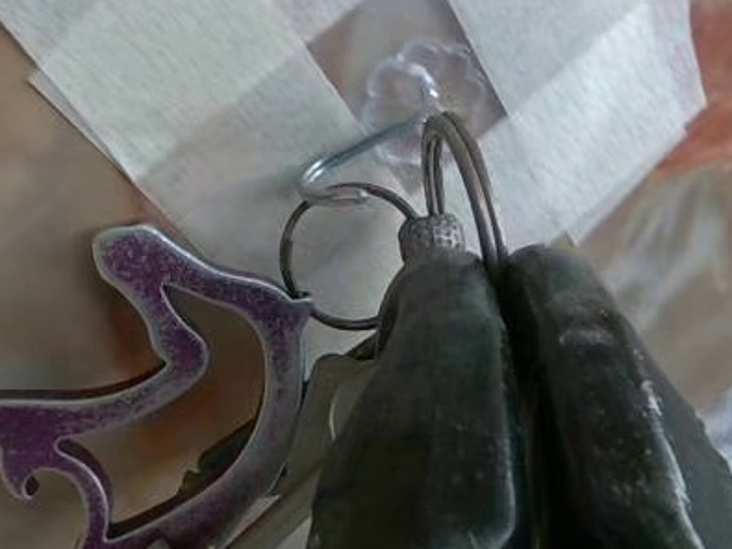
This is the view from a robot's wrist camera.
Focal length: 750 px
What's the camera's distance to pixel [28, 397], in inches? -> 4.8
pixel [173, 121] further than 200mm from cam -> No
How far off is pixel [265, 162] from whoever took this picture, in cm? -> 12.2
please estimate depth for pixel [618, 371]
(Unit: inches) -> 2.6
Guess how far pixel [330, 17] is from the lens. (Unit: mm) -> 116
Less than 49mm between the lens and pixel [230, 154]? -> No
